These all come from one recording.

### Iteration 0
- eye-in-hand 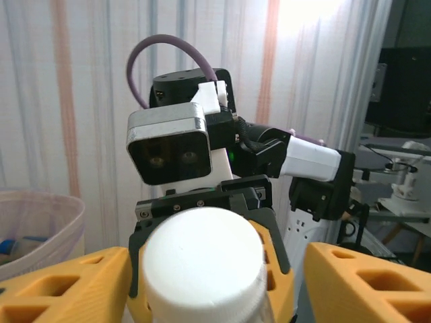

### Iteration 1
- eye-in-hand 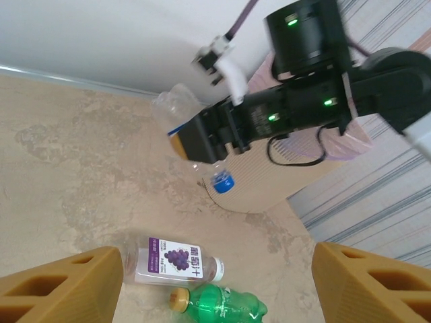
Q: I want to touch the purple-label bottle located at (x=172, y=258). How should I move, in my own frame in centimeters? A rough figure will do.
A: left by 6, down by 23 and forward by 22
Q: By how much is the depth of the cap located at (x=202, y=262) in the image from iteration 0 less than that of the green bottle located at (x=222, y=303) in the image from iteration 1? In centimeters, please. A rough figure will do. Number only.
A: 30
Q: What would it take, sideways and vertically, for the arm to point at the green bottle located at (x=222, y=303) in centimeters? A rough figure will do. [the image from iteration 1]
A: right by 1 and down by 28
